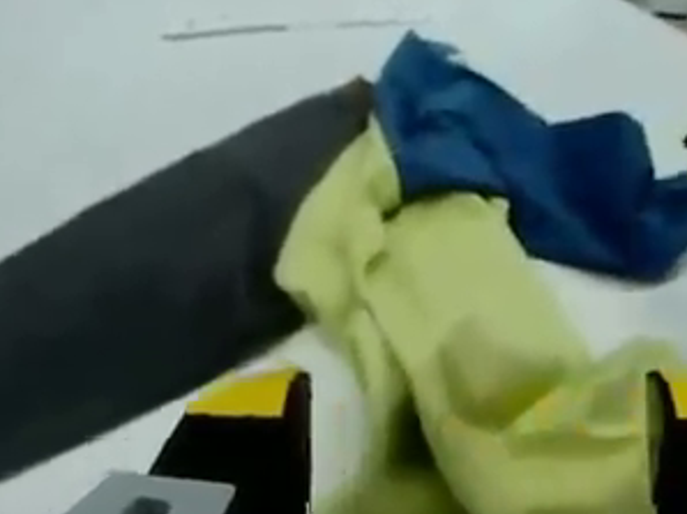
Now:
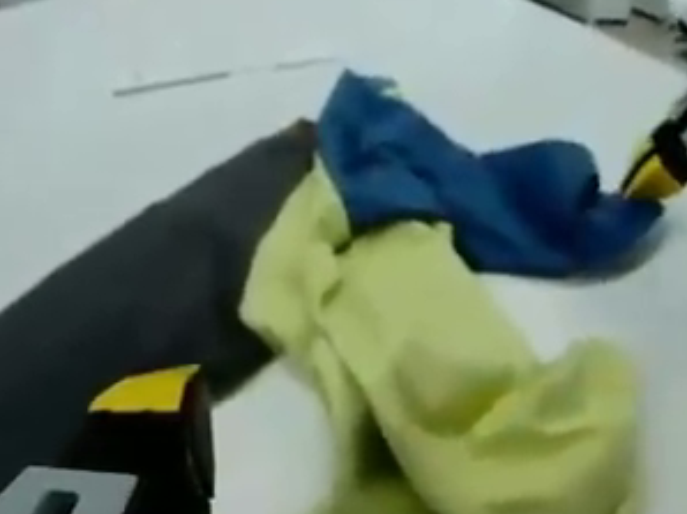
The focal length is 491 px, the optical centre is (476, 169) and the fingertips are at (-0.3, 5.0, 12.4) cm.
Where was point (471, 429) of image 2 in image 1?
[512, 424]
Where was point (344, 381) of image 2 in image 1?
[385, 359]
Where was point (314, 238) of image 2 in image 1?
[362, 201]
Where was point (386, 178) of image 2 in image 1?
[442, 146]
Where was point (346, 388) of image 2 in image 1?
[387, 367]
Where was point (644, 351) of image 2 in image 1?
out of view
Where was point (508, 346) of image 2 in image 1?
[559, 339]
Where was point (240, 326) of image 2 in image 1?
[274, 287]
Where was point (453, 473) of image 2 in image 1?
[490, 470]
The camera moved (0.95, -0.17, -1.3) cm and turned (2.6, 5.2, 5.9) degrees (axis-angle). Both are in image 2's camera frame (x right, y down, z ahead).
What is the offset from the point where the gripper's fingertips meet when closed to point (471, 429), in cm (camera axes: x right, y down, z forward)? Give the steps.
In image 1: (512, 424)
Lens distortion: too large to triangulate
Depth ≈ 15.3 cm
Right of the camera ≈ -0.2 cm
Down from the camera ≈ 9.0 cm
From the fingertips = (right, down, depth) - fingertips = (-0.2, 9.0, 15.3) - (-0.3, 5.0, 12.4) = (0.1, 4.0, 2.9) cm
Would closing now pinch that exact spot? no
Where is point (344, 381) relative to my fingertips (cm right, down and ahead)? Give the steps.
In image 1: (385, 359)
Lens distortion: too large to triangulate
Depth ≈ 18.3 cm
Right of the camera ≈ -5.4 cm
Down from the camera ≈ 8.7 cm
From the fingertips = (right, down, depth) - fingertips = (-5.4, 8.7, 18.3) - (-0.3, 5.0, 12.4) = (-5.1, 3.7, 5.9) cm
Would closing now pinch that exact spot? no
